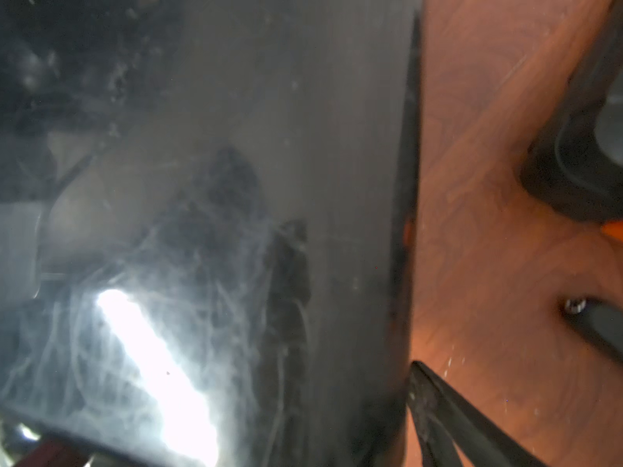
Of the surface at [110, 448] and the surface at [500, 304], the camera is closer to the surface at [110, 448].
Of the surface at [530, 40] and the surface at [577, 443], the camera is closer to the surface at [577, 443].
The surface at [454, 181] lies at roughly 226 millimeters from the camera.
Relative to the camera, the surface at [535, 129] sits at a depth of 229 millimeters.
